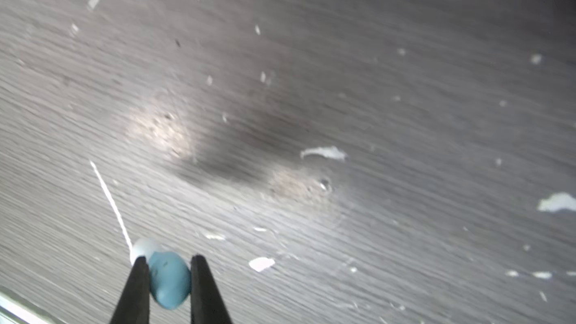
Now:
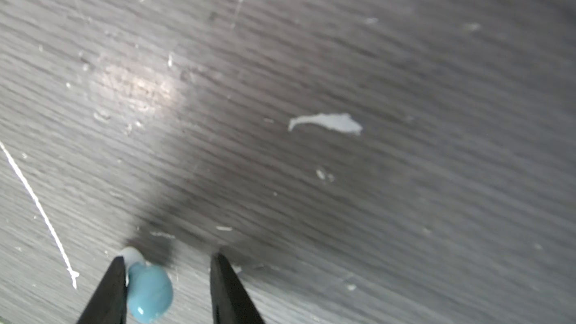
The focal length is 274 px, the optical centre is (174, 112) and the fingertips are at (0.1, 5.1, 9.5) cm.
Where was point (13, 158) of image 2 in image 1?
[106, 184]
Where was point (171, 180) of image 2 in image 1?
[222, 195]
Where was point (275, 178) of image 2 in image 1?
[295, 191]
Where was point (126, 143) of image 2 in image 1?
[192, 170]
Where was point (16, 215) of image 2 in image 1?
[100, 229]
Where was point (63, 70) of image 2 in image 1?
[152, 123]
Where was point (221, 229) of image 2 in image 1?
[259, 230]
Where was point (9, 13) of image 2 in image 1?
[120, 89]
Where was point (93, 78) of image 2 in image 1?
[173, 128]
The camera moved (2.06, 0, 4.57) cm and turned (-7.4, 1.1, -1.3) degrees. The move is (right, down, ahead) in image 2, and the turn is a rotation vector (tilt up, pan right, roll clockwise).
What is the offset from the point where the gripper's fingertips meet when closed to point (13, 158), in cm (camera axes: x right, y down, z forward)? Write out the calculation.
Same point in image 1: (106, 184)
Lens distortion: small
Corrected for the turn = (106, 184) rotated by (7.4, -1.1, 1.3) degrees = (101, 146)
Shift in x = 101 − 13 = 88 px
Pixels from centre = 101 − 174 = -73 px
Depth = (focal length × move right − pixels from centre × move ahead) ÷ shift = (274 × 2.06 − (-73) × 4.57) ÷ 88 = (564.44 − (-333.61)) ÷ 88 = 898.05 ÷ 88 = 10.2 cm
Right of the camera = (x − centre x) × depth ÷ focal length = (13 − 174) × 10.2 ÷ 274 = -6.0 cm
Down from the camera = (y − centre y) × depth ÷ focal length = (158 − 112) × 10.2 ÷ 274 = 1.7 cm
Offset = (right, down, depth) − fingertips = (-6.0, 1.7, 10.2) − (0.1, 5.1, 9.5) = (-6.1, -3.4, 0.7) cm
Between the fingers? no
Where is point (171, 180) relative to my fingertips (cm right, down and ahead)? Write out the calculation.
Same point in image 1: (222, 195)
Lens distortion: small
Corrected for the turn = (222, 195) rotated by (7.4, -1.1, 1.3) degrees = (214, 158)
Shift in x = 214 − 171 = 43 px
Pixels from centre = 214 − 174 = 40 px
Depth = (focal length × move right − pixels from centre × move ahead) ÷ shift = (274 × 2.06 − 40 × 4.57) ÷ 43 = (564.44 − 182.8) ÷ 43 = 381.64 ÷ 43 = 8.9 cm
Right of the camera ≈ -0.1 cm
Down from the camera ≈ 2.0 cm
Offset = (right, down, depth) − fingertips = (-0.1, 2.0, 8.9) − (0.1, 5.1, 9.5) = (-0.2, -3.1, -0.6) cm
Between the fingers? no
